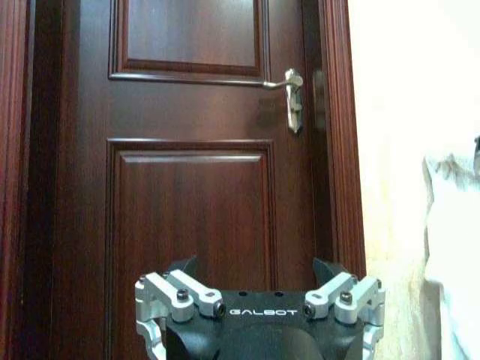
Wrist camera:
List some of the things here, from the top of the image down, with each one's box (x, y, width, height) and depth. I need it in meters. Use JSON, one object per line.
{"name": "dark brown wooden door", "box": [51, 0, 265, 359], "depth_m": 0.661}
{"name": "white cloth", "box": [425, 143, 55, 216], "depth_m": 0.671}

